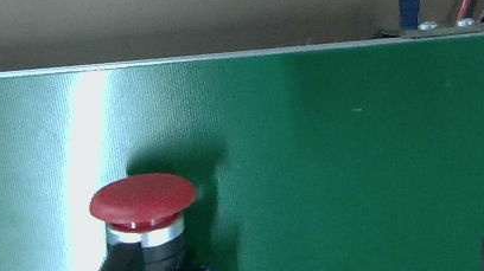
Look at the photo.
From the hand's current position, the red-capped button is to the left.
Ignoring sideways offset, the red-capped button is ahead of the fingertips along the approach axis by 4.6 cm.
